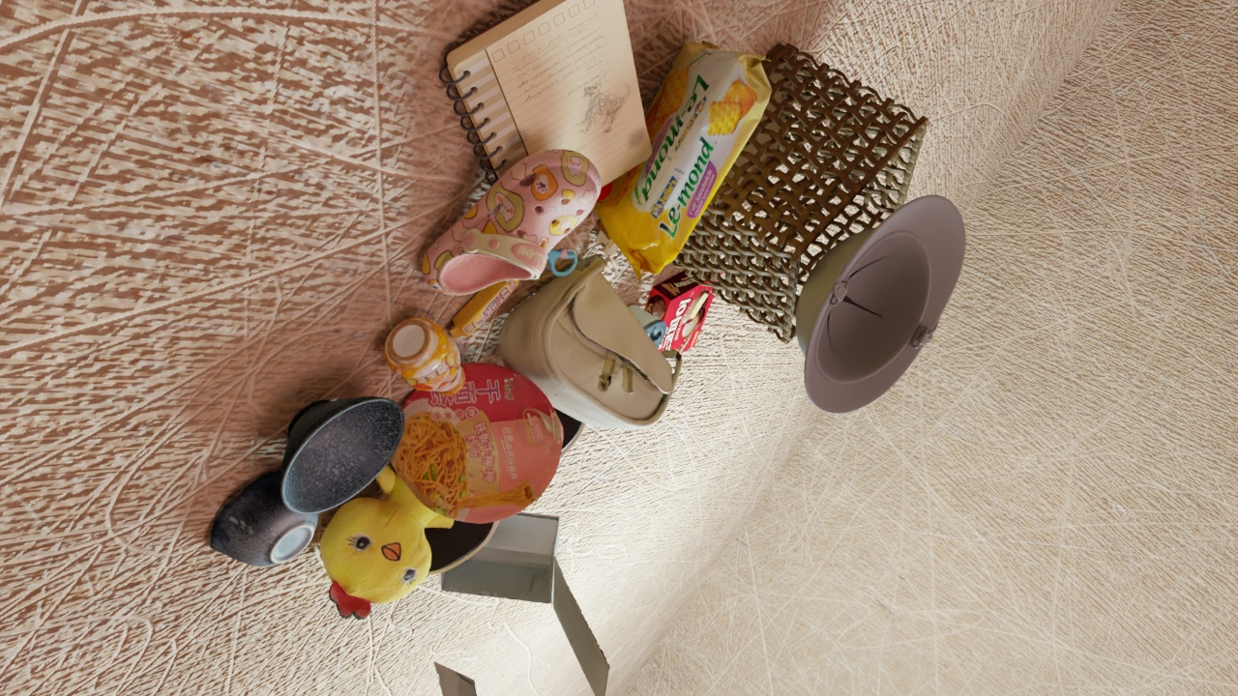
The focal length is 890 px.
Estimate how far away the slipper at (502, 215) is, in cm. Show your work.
Opposite edges: (447, 293), (586, 157)
True size parallel to the image plane ≈ 17.9 cm
Apparent size = √((586 − 447)² + (293 − 157)²) = 194 px
Depth = focal length × true size ÷ apparent size = 890 × 17.9 ÷ 194 = 82.1 cm
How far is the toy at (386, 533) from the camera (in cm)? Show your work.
Opposite edges: (341, 616), (442, 515)
True size parallel to the image plane ≈ 16.2 cm
Apparent size = √((442 − 341)² + (616 − 515)²) = 143 px
Depth = focal length × true size ÷ apparent size = 890 × 16.2 ÷ 143 = 100.8 cm
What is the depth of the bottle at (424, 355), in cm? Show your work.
Opposite edges: (384, 356), (461, 356)
True size parallel to the image plane ≈ 7.7 cm
Apparent size = 461 − 384 = 77 px
Depth = focal length × true size ÷ apparent size = 890 × 7.7 ÷ 77 = 89.0 cm
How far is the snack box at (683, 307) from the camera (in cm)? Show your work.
Opposite edges: (679, 270), (679, 353)
True size parallel to the image plane ≈ 12.7 cm
Apparent size = 353 − 270 = 83 px
Depth = focal length × true size ÷ apparent size = 890 × 12.7 ÷ 83 = 136.2 cm
